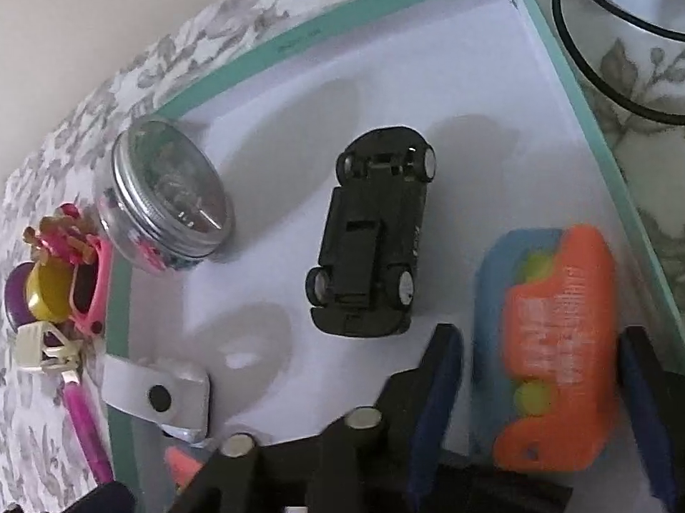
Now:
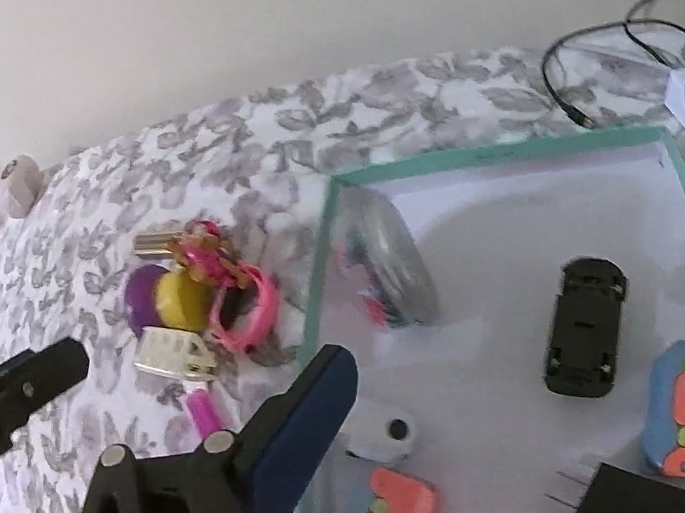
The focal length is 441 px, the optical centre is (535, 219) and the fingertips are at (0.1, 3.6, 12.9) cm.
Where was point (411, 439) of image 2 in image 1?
[178, 408]
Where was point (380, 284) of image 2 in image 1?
[133, 224]
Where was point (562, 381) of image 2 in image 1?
[334, 313]
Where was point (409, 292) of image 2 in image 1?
[166, 226]
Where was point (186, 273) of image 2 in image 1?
[42, 261]
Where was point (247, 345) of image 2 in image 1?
[93, 323]
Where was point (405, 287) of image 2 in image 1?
[158, 222]
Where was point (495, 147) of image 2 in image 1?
[298, 29]
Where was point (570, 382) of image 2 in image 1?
[345, 314]
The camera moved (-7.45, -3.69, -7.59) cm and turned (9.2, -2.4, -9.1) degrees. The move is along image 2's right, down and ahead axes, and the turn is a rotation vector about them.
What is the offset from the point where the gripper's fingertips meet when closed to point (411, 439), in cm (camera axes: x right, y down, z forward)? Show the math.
Match in image 1: (178, 408)
Lens distortion: too large to triangulate
Estimated depth ≈ 17.4 cm
Right of the camera ≈ -5.5 cm
Down from the camera ≈ 9.8 cm
Offset = (right, down, depth) - fingertips = (-5.5, 9.8, 17.4) - (0.1, 3.6, 12.9) = (-5.6, 6.2, 4.5) cm
Between the fingers? no
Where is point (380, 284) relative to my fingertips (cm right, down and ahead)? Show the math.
Match in image 1: (133, 224)
Lens distortion: too large to triangulate
Estimated depth ≈ 19.8 cm
Right of the camera ≈ -7.3 cm
Down from the camera ≈ 3.1 cm
Offset = (right, down, depth) - fingertips = (-7.3, 3.1, 19.8) - (0.1, 3.6, 12.9) = (-7.4, -0.5, 6.9) cm
Between the fingers? no
